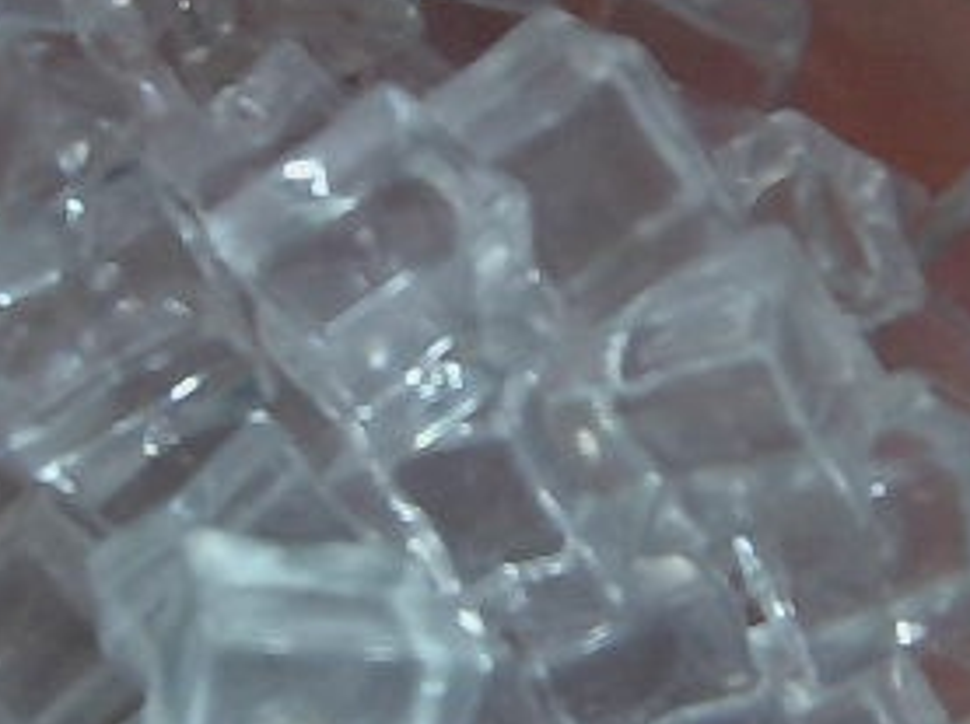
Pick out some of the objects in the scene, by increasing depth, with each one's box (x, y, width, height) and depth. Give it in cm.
- clear plastic cube: [207, 87, 343, 361], 14.6 cm
- clear plastic cube: [431, 10, 301, 308], 15.2 cm
- clear plastic cube: [714, 108, 210, 221], 16.5 cm

